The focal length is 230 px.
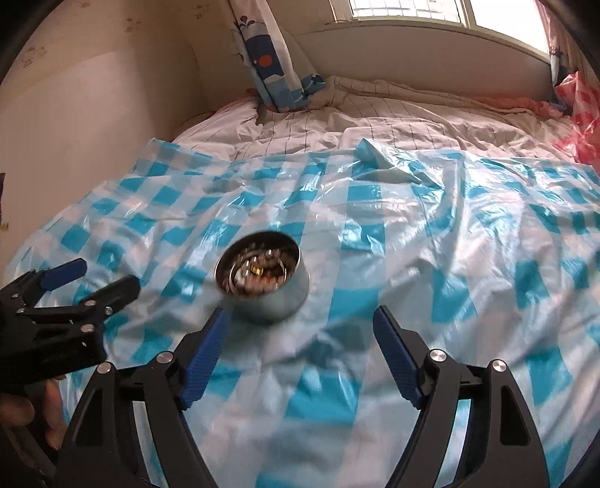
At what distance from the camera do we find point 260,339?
0.222 metres

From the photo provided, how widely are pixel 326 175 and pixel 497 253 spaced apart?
343 millimetres

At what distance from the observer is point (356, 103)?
762 mm

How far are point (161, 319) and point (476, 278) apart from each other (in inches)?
14.59

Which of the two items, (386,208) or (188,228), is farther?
(188,228)

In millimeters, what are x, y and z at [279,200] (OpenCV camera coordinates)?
(-38, -93, 408)

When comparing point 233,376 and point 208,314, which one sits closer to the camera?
point 233,376

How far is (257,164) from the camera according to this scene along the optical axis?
545mm

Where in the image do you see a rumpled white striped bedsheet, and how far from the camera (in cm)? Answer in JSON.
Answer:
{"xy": [374, 112], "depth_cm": 68.1}

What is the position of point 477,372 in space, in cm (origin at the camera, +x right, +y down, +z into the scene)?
(7.0, 4.8, 6.2)

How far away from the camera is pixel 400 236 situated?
0.277 m

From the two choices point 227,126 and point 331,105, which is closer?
point 227,126

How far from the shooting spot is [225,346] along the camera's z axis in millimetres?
222

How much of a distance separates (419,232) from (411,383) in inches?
9.49

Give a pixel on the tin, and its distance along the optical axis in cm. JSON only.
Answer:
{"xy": [262, 276], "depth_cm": 23.6}

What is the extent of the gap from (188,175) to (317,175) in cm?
32.6

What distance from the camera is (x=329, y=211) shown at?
34.4 cm

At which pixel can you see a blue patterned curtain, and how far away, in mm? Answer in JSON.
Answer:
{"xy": [270, 64], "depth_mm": 671}

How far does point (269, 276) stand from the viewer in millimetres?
238

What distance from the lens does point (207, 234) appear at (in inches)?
13.47
